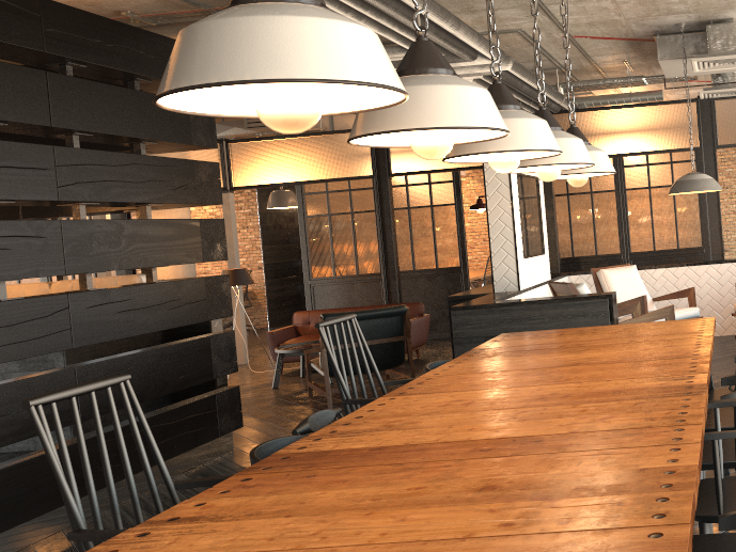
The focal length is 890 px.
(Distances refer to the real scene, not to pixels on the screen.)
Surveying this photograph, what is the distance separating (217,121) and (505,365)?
9903mm

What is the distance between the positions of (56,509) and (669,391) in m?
3.69

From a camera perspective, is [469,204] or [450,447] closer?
[450,447]

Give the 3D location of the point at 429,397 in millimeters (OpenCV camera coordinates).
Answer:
(209, 414, 3150)

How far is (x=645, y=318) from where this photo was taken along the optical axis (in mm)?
6772

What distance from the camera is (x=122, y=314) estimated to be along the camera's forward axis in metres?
5.82

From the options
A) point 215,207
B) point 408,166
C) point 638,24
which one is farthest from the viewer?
point 215,207

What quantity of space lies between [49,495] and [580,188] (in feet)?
25.3

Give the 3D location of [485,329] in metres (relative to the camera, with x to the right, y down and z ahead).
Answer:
(0.82, 0.39, 6.56)

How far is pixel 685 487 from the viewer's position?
5.53 feet

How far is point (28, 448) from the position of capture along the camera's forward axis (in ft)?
17.2

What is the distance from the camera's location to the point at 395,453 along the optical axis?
94.3 inches

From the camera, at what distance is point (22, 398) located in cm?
514

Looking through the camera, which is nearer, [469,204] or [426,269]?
[426,269]

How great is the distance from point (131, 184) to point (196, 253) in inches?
27.9

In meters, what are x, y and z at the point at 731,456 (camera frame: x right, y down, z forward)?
(1.23, 0.65, 2.95)

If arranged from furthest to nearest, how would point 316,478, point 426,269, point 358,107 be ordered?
point 426,269 → point 316,478 → point 358,107

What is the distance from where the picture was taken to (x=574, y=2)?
6.84 metres

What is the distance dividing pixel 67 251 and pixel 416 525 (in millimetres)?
4067

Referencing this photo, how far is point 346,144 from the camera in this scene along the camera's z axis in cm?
1141

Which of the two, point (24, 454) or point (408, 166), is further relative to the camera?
point (408, 166)

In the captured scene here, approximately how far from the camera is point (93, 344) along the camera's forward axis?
18.3 feet

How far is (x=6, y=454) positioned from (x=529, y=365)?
2744 mm
